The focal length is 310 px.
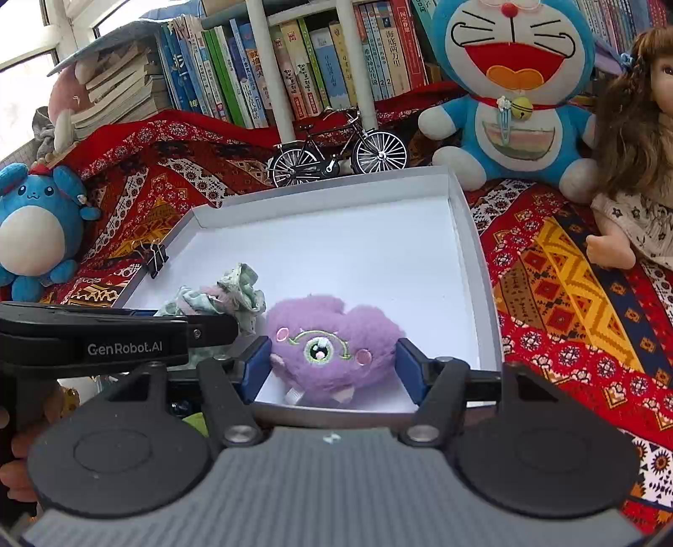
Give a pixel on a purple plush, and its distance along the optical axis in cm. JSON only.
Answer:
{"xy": [332, 341], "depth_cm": 14.0}

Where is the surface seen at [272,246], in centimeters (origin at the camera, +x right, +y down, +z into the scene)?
(-5.8, -2.1, 29.8)

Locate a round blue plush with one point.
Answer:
(36,236)

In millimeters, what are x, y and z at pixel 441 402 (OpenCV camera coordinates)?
(26, 33, 68)

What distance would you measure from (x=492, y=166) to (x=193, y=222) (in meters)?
0.354

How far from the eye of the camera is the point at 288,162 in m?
0.387

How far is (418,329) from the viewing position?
0.188m

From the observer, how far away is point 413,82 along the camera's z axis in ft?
1.140

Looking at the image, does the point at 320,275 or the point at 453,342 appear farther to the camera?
the point at 320,275

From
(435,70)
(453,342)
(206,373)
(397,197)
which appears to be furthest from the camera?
(435,70)

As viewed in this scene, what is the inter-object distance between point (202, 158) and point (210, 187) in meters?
0.046

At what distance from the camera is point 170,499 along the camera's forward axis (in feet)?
0.114

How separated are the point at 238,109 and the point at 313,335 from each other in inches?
15.43

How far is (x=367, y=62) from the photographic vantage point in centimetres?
34.7

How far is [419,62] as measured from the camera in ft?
1.079

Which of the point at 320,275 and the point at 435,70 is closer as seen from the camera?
the point at 320,275

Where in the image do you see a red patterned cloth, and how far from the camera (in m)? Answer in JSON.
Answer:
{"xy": [556, 271], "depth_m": 0.195}

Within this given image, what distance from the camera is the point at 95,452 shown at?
0.040 m

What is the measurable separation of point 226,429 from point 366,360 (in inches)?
3.62

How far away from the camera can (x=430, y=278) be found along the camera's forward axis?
21.6cm
